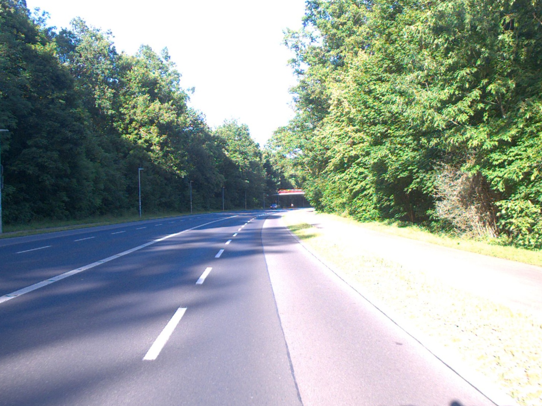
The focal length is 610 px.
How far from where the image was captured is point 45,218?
47.7 metres

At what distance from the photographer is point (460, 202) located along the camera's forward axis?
24892mm

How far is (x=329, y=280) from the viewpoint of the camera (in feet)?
43.1

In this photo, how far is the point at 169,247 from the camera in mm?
22755

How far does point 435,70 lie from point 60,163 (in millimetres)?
31047

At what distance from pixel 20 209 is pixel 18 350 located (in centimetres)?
3901

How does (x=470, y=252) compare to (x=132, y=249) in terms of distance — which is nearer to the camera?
(x=470, y=252)

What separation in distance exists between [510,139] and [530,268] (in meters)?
5.00

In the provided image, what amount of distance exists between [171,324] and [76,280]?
5457 millimetres

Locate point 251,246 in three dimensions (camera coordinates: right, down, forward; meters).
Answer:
(-0.75, 1.62, 23.64)

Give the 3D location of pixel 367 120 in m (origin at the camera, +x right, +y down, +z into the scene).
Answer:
(4.85, -3.96, 30.59)

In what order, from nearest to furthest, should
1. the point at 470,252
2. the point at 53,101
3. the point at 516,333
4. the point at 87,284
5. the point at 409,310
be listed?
the point at 516,333
the point at 409,310
the point at 87,284
the point at 470,252
the point at 53,101

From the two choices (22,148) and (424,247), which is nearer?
(424,247)

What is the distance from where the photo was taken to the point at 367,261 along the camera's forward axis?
16522 mm

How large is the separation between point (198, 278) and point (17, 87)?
28.0 meters

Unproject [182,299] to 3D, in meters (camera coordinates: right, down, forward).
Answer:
(-1.48, 1.55, 10.19)

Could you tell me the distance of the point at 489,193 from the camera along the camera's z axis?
74.8 ft

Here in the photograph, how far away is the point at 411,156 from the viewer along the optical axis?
27427mm

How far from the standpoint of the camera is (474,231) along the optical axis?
23855 millimetres

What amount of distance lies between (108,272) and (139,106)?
60402mm

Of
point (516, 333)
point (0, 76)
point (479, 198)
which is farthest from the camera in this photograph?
point (0, 76)

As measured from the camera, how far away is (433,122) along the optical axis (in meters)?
22.3

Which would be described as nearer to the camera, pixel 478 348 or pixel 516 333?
pixel 478 348
